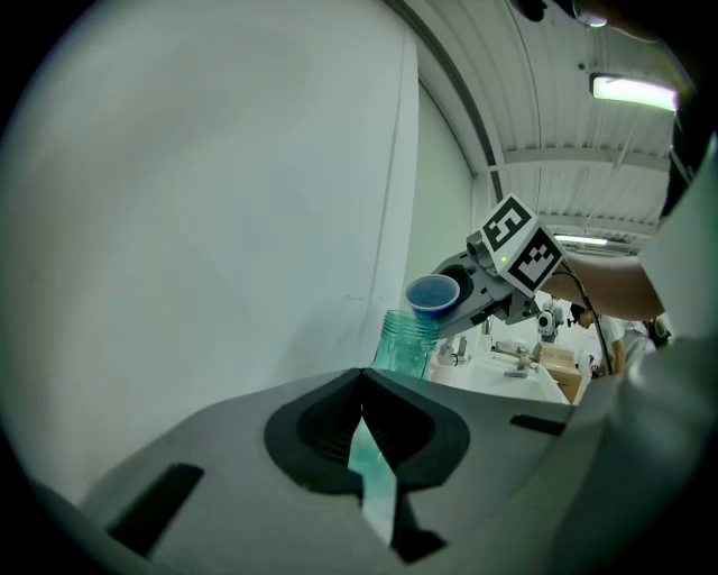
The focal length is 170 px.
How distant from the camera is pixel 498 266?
0.423 feet

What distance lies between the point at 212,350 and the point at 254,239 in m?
0.126

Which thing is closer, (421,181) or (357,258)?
(357,258)

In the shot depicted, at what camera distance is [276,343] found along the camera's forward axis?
7.37 inches

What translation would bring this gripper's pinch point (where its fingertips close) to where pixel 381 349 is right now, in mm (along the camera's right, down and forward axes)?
(16, 13, 60)

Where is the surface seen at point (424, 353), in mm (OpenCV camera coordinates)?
(67, 69, 160)

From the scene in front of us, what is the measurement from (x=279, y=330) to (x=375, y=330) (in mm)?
174

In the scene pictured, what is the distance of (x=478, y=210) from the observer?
5.121 ft

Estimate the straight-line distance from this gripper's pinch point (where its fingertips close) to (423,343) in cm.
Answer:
7.5

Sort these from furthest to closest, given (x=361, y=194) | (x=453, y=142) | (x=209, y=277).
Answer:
(x=453, y=142)
(x=361, y=194)
(x=209, y=277)

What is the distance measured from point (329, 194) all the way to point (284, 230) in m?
0.084

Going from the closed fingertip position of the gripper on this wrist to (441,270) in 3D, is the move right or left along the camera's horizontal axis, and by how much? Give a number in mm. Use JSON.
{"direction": "right", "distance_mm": 114}

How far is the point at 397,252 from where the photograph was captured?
1.070ft

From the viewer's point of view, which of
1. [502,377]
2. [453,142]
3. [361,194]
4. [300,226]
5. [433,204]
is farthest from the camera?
[453,142]

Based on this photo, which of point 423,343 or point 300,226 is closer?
point 423,343

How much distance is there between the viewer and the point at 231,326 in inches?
5.97

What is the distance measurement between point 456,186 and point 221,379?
5.142 ft

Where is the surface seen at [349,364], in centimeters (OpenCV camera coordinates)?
(-1.6, 13.3, 27.3)

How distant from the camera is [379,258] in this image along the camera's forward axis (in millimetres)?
292

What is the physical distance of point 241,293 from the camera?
0.516 ft

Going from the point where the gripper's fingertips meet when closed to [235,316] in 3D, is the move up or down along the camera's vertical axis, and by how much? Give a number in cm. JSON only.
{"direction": "up", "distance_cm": 2.2}

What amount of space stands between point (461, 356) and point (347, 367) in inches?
17.68

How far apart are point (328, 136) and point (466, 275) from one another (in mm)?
277

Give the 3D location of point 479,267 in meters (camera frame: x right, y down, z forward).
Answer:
(0.149, -0.023, 0.182)

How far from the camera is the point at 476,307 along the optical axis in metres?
0.162

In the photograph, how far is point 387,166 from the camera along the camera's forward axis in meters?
0.287

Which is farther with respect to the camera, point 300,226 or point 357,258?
point 357,258
